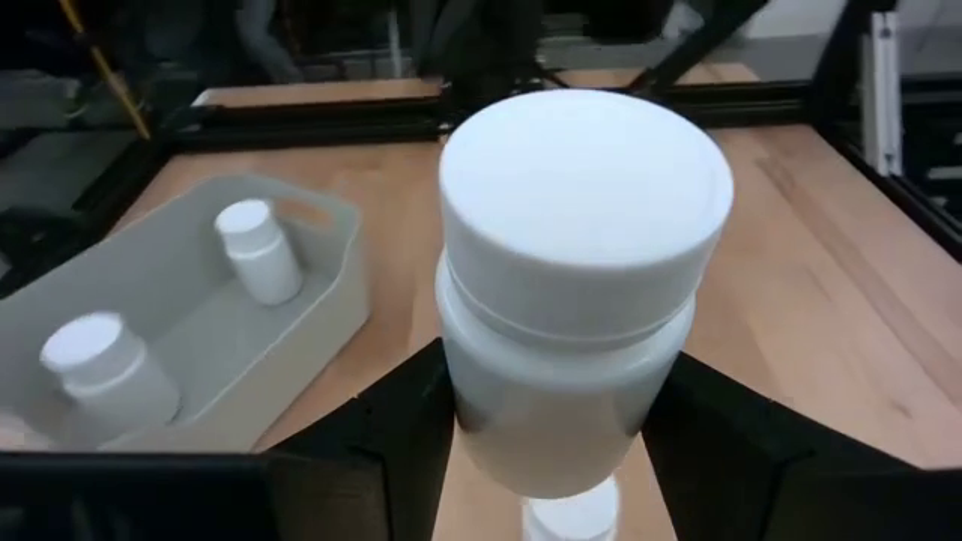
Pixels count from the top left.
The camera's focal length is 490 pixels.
Work out how long the bottle at <248, 227> is. ~0.077 metres.
Looking at the bottle at <248, 227>, how wide is it? ~0.038 metres.
From the camera's point of view, is the bottle at <248, 227> or the white cap at <586, 178> farther away? The bottle.
